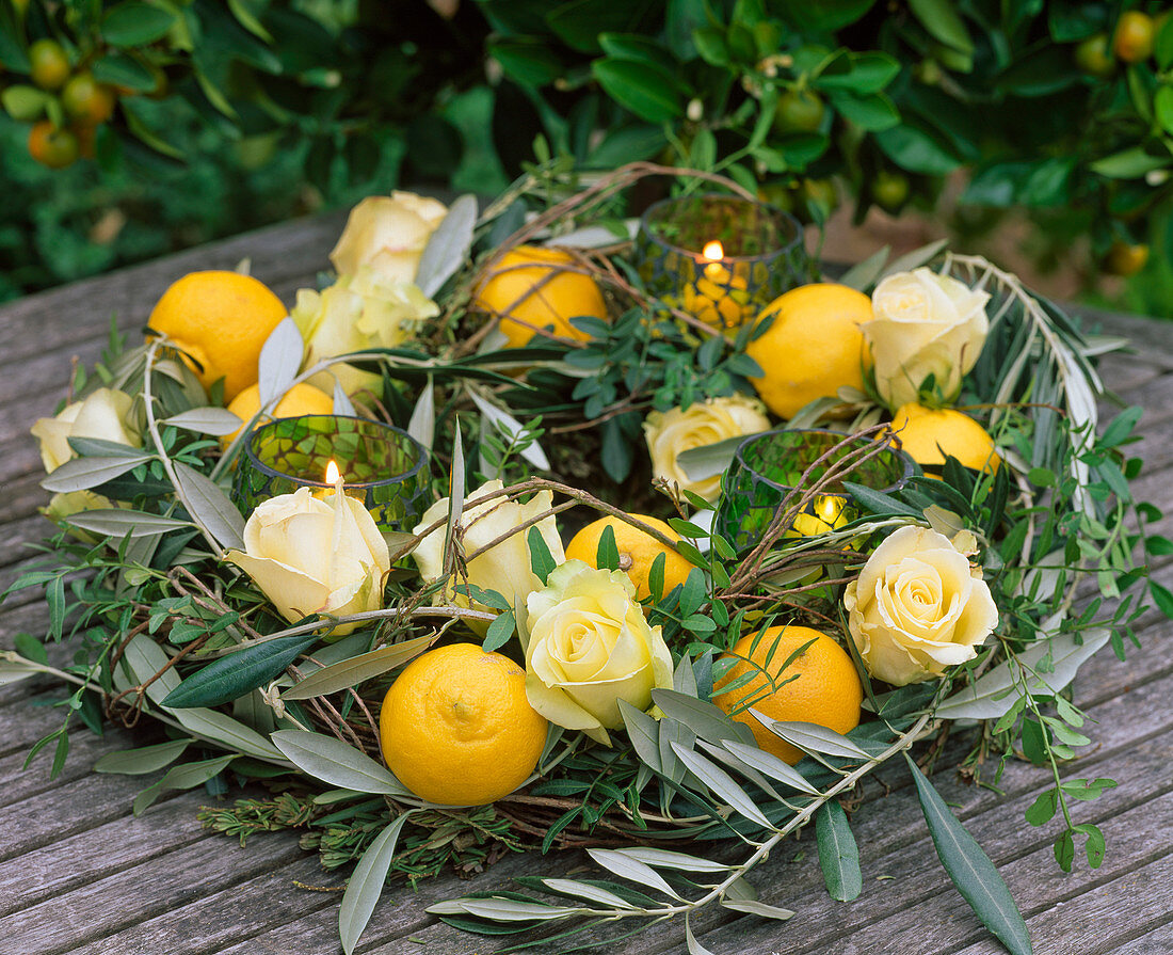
From this vantage point, how far off is the lit candle at pixel (717, 291) in millimetres? Reply in plain English. The depth of the lit candle at pixel (717, 291) is 822 mm.
From this vantage point, how far off is point (464, 719) in millimetres? Reply in plain English. The depth of point (464, 719) is 622 mm.
From this vantage point, how far off is the cream colored rose at pixel (591, 650) in millimetres? Reply in plain English. The depth of the cream colored rose at pixel (591, 650) is 625 mm.
